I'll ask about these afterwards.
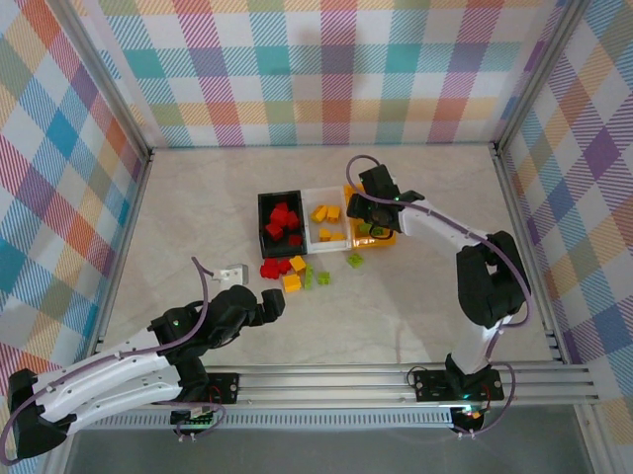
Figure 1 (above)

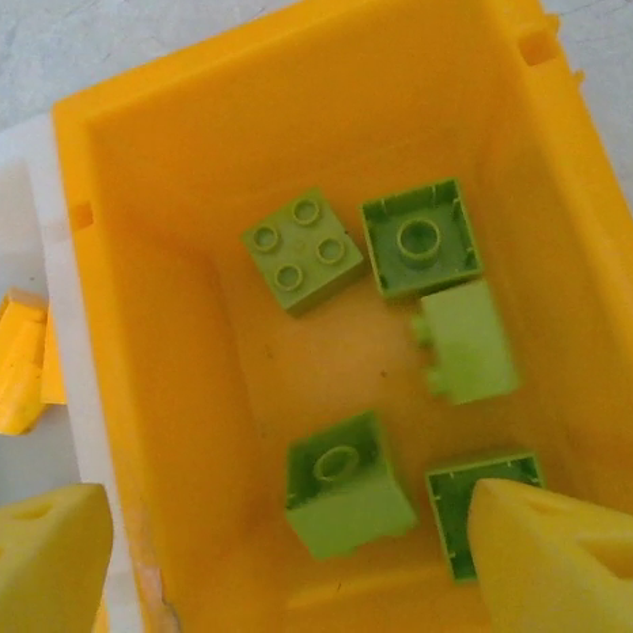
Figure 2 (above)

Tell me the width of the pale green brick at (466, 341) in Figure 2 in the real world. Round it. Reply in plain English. It's about 2cm across.
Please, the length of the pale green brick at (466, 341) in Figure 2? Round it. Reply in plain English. 3cm or so.
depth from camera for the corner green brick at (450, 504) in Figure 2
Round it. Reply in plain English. Roughly 15cm.
